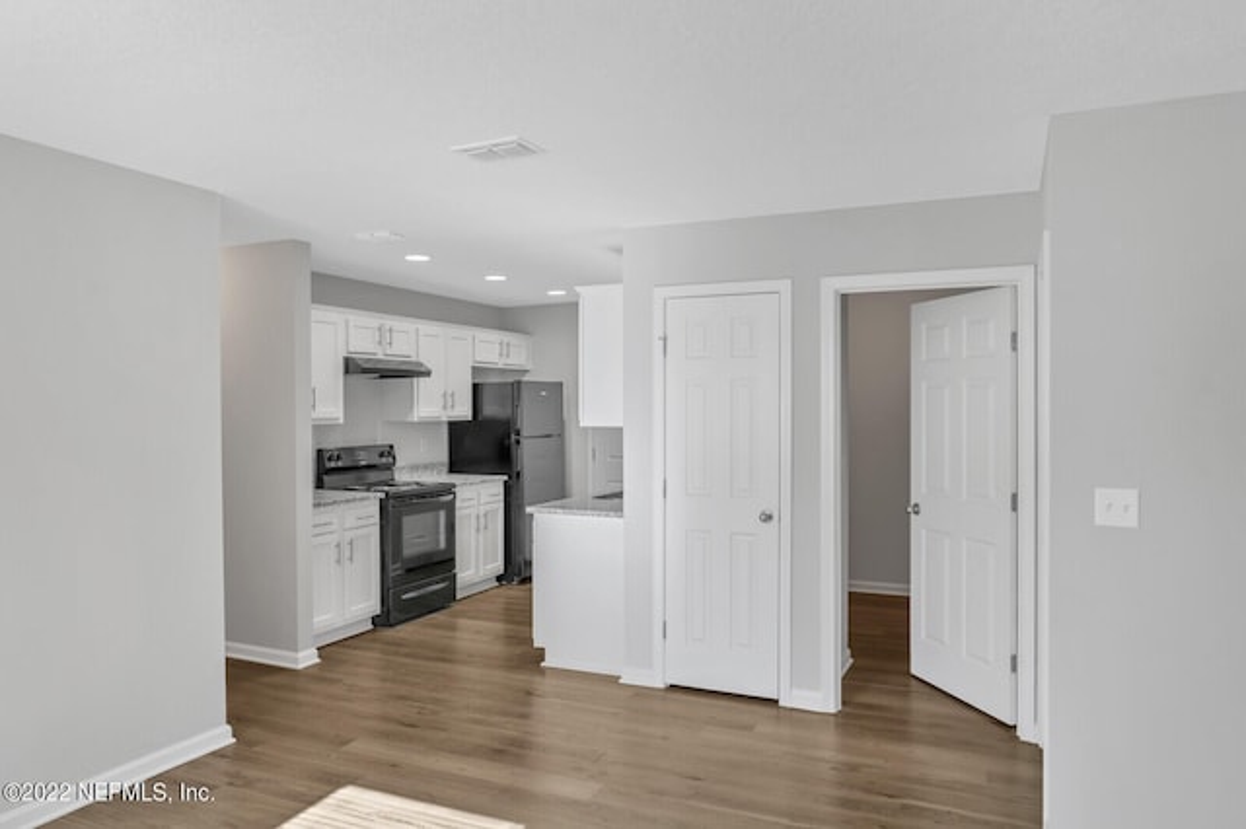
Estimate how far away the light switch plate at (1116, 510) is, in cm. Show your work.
Endpoints: (1093, 507), (1139, 507)
Real span ≈ 15.1 cm
Span in pixels = 1139 - 1093 = 46 px
Focal length ≈ 840 px
Distance = focal length × real span / span in pixels = 840 × 15.1 / 46 = 275.7 cm
